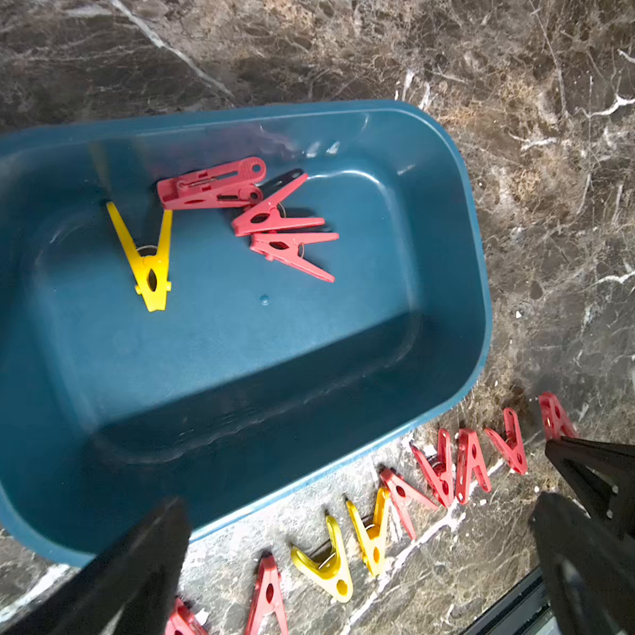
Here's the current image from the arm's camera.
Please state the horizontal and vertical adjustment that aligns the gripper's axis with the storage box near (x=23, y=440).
The gripper should go 136 mm to the left and 22 mm down.
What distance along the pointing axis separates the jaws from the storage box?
The storage box: 44 mm.
